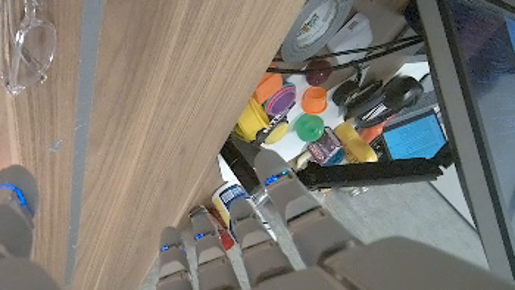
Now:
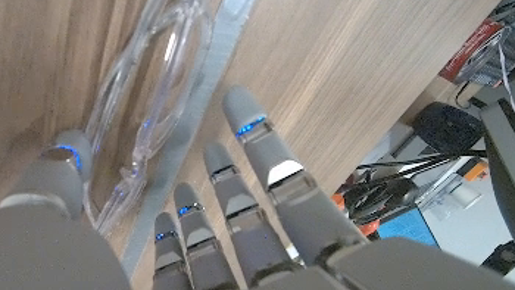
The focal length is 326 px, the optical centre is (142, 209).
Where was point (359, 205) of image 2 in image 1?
[350, 102]
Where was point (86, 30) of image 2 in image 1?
out of view
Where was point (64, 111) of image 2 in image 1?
out of view
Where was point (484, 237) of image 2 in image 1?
hidden
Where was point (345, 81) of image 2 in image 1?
out of view
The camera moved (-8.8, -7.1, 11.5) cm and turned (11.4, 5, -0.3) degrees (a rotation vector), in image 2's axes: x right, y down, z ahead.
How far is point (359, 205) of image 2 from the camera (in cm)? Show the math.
In image 1: (350, 102)
Lens distortion: small, but non-square pixels can throw off triangulation
Depth ≈ 87.6 cm
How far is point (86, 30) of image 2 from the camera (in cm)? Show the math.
In image 1: out of view, so can't triangulate
Depth ≈ 12.0 cm
